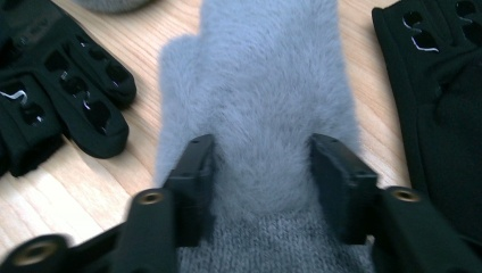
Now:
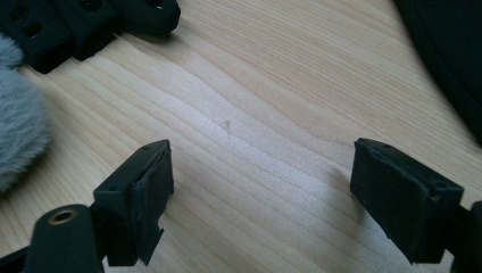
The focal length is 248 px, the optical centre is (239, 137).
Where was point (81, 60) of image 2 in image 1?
[19, 176]
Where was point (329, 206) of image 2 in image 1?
out of view
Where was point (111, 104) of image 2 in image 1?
hidden
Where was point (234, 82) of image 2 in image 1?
hidden
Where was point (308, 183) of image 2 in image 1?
out of view
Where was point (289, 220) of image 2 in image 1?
out of view
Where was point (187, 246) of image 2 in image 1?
out of view
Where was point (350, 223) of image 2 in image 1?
out of view
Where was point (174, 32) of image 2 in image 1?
[130, 139]
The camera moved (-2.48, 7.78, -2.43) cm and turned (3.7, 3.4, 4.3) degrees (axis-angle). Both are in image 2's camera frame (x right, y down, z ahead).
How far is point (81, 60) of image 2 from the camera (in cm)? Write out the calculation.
Match in image 1: (19, 176)
Lens distortion: small
With the camera's turn undone = (19, 176) rotated by (-3.7, -3.4, -4.3) degrees = (-8, 214)
Shift in y = 214 − 60 = 154 px
Pixels from centre = 214 − 137 = 77 px
Depth = (focal length × move down − pixels from centre × move ahead) ÷ shift = (248 × 7.78 − 77 × (-2.43)) ÷ 154 = (1929.44 − (-187.11)) ÷ 154 = 2116.55 ÷ 154 = 13.7 cm
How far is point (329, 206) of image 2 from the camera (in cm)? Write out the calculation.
Match in image 1: out of view, so can't triangulate
Depth by eye ≈ 10.1 cm
